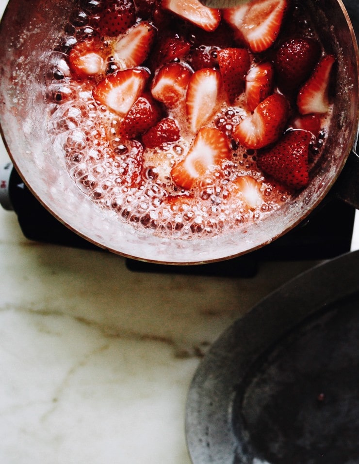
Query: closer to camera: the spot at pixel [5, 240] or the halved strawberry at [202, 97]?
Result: the halved strawberry at [202, 97]
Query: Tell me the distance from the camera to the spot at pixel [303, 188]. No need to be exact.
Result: about 0.41 metres
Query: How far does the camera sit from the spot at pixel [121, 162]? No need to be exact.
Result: about 0.43 metres
